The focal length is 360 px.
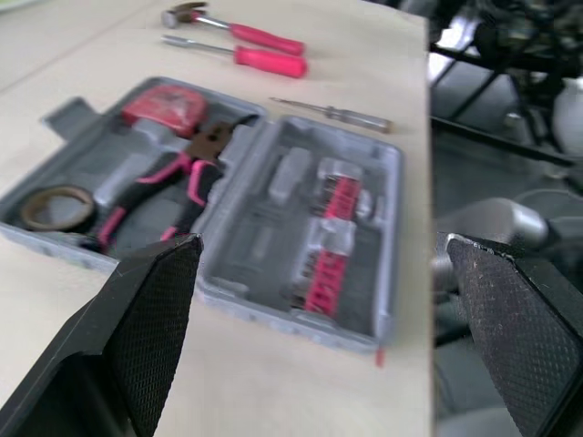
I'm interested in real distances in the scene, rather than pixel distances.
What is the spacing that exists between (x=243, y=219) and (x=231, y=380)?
0.345 ft

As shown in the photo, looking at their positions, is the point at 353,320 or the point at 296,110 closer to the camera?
the point at 353,320

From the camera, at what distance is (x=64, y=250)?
20.5 centimetres

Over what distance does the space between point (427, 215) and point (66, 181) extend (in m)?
0.28

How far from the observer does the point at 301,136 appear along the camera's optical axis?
32.9 centimetres

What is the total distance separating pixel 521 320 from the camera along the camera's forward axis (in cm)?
7.0

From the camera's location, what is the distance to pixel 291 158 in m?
0.29

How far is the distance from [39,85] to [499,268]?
15.54 inches

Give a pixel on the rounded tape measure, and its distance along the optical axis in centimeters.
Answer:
(169,106), 30.5 centimeters

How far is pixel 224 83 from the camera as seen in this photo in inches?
15.18

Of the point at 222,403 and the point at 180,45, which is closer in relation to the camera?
the point at 222,403

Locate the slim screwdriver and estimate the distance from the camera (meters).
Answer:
[264, 60], 0.415 meters

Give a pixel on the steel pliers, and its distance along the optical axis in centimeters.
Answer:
(198, 178), 26.0 centimeters

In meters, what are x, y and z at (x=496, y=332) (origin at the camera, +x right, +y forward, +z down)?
(0.045, 0.078, 0.025)

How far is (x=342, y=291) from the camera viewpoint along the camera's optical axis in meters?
0.23

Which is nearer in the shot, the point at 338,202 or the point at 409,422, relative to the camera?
the point at 409,422

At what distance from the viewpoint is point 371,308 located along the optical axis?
0.23 m

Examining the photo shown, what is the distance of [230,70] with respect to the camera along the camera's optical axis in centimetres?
40.6

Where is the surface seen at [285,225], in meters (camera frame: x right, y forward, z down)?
(-0.005, 0.258, 0.005)

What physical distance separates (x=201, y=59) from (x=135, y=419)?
41.6cm
